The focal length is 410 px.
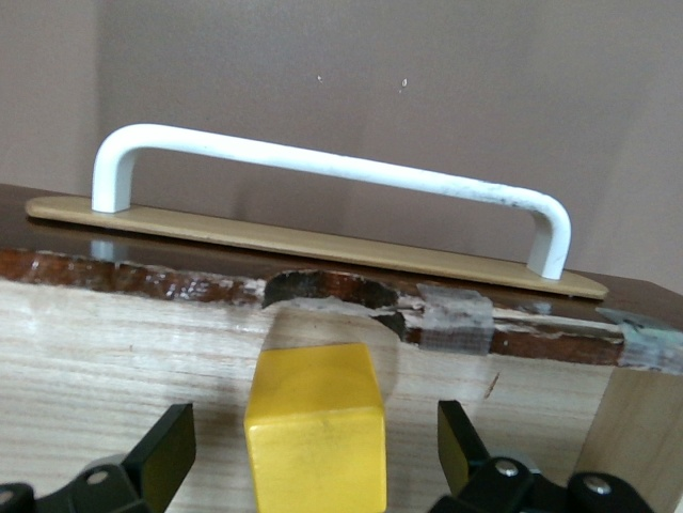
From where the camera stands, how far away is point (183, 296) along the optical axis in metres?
0.105

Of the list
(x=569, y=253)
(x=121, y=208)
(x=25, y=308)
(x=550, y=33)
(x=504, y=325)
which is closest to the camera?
(x=504, y=325)

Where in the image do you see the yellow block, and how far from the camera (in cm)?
(317, 441), 14.2 cm

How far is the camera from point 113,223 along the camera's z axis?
0.126m

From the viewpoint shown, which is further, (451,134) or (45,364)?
(451,134)

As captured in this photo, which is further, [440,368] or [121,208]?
[440,368]

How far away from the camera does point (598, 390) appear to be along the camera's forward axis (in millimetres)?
201

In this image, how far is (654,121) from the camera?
0.284m

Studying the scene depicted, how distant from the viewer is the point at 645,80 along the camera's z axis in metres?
0.275

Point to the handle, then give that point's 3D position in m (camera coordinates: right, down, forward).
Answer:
(321, 166), at (-0.007, -0.029, 0.132)

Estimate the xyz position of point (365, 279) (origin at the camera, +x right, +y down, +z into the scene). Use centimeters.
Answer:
(0.6, 0.6, 12.3)

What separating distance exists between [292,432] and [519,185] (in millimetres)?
235

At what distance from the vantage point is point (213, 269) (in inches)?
4.27

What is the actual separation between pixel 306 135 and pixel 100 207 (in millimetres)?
163

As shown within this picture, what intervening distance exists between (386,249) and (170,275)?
75 mm

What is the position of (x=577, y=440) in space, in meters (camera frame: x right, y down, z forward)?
(0.121, 0.094, 0.211)

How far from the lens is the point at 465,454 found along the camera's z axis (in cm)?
11.5

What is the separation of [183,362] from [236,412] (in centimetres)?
3.4

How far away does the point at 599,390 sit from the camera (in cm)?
20.1
